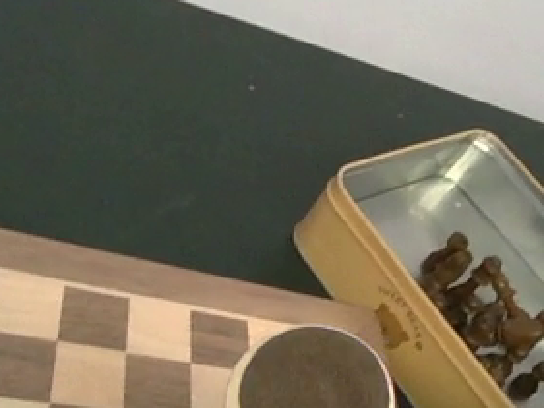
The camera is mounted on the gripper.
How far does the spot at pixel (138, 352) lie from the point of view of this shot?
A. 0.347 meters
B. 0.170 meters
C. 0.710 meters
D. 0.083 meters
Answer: A.
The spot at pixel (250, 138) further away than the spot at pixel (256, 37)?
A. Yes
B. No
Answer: B.
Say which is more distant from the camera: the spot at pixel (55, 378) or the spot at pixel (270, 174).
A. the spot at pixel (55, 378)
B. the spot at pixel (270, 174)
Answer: B.
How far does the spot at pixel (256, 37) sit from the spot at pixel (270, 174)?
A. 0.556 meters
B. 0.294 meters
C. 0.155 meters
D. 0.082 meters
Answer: C.
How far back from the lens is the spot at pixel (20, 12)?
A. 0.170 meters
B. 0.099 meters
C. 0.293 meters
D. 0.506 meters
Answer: D.
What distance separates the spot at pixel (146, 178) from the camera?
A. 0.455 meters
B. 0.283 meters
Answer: A.
